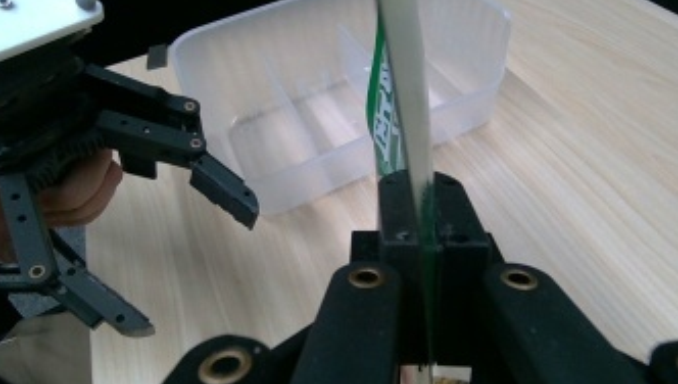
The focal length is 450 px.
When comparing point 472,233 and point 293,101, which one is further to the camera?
point 293,101

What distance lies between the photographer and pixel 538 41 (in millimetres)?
439

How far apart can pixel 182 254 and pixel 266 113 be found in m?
0.15

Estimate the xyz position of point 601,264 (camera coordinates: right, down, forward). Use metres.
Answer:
(0.171, 0.047, 0.279)

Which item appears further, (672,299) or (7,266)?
(672,299)

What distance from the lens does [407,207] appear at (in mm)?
88

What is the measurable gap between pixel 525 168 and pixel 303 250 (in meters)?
0.18

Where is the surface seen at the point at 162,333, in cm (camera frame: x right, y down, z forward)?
(-11.3, 9.1, 29.8)

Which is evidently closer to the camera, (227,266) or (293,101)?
(227,266)

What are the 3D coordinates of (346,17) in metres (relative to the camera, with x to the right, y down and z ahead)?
(0.007, -0.157, 0.393)

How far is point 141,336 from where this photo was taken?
0.19 meters

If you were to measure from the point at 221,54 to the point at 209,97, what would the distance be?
0.122 feet

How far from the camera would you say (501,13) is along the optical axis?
0.32 metres

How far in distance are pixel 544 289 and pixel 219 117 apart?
37.0 centimetres

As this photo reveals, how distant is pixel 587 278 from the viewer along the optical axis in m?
0.28

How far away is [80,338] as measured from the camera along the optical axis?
382 millimetres

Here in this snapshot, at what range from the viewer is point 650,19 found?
1.438 feet

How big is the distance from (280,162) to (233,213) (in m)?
0.15

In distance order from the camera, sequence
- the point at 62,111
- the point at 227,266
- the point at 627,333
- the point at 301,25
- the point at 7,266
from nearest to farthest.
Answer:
the point at 7,266, the point at 62,111, the point at 627,333, the point at 227,266, the point at 301,25

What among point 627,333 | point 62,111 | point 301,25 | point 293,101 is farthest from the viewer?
point 293,101

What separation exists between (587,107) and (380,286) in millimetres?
379

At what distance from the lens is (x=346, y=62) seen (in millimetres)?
415

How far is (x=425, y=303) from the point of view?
7.4cm
